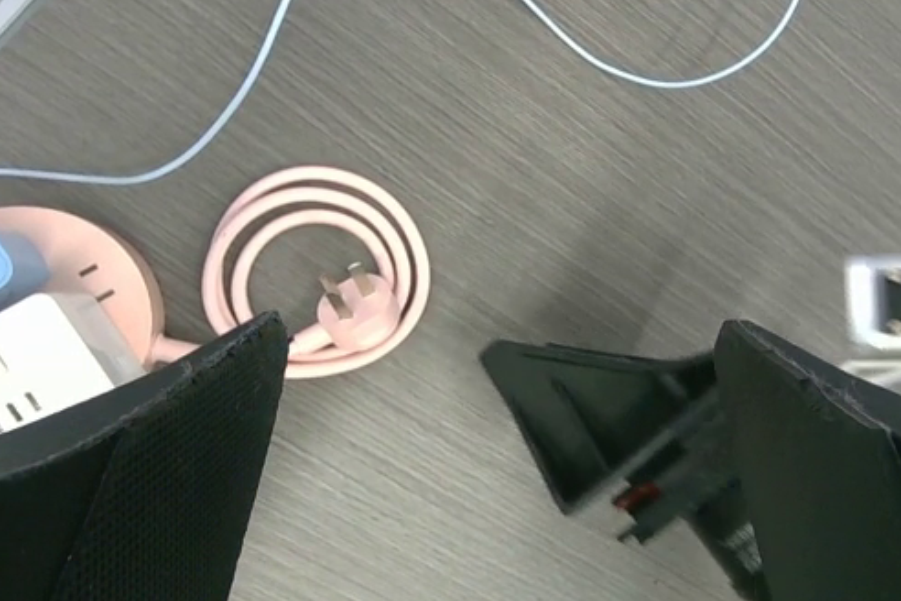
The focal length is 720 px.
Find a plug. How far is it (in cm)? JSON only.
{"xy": [361, 306], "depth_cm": 34.0}
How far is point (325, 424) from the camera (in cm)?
35.5
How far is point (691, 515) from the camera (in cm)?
27.9
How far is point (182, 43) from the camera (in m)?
0.352
